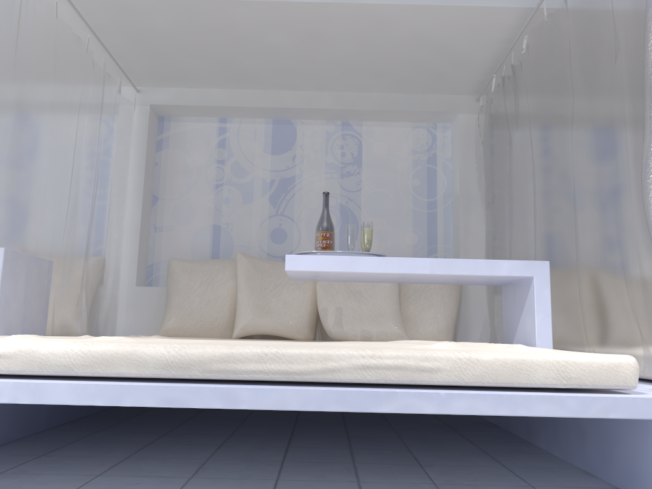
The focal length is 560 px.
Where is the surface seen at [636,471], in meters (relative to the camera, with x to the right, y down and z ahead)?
(0.88, 0.65, 1.61)

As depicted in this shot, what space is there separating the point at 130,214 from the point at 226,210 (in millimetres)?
606

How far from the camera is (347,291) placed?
10.8 feet

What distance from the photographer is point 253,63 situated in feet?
10.9

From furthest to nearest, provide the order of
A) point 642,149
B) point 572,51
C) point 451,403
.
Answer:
1. point 572,51
2. point 642,149
3. point 451,403

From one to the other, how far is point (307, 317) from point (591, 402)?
6.73ft

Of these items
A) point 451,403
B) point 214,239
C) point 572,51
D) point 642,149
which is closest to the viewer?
point 451,403

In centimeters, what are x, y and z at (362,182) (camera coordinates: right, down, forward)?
(25, -42, 379)

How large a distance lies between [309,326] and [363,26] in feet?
5.50

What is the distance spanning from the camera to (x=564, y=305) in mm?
2281

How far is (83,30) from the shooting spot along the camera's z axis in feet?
9.86

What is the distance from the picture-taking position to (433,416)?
3.17 m

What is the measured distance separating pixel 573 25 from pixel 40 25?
7.17 feet

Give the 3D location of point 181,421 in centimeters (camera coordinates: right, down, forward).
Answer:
(-70, 86, 275)

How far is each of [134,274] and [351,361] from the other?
2.39m

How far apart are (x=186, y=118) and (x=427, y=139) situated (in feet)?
5.40

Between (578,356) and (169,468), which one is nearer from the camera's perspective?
(578,356)

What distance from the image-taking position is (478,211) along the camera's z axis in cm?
356

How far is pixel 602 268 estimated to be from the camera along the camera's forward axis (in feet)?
6.44

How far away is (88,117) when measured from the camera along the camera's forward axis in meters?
2.98

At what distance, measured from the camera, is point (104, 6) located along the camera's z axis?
2.77m

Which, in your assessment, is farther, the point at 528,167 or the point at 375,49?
the point at 375,49

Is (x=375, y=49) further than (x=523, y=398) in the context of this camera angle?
Yes
